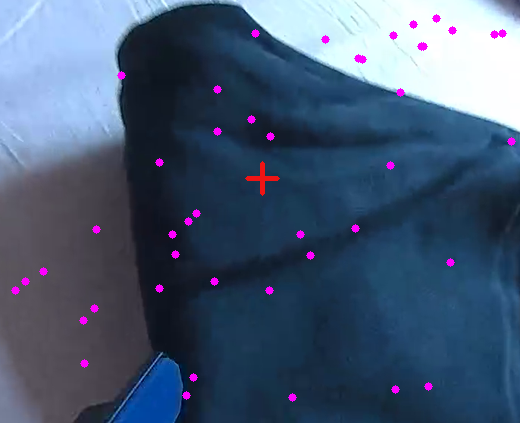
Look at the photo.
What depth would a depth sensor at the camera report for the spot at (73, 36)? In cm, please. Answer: About 27.3 centimetres.
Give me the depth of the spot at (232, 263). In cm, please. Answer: About 16.3 centimetres.
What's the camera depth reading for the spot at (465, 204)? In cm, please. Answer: About 22.0 centimetres.
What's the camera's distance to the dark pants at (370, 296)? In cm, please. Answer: About 17.7 centimetres.
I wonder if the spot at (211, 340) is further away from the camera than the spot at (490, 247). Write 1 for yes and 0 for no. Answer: 0
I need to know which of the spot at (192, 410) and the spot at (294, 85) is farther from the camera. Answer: The spot at (294, 85).
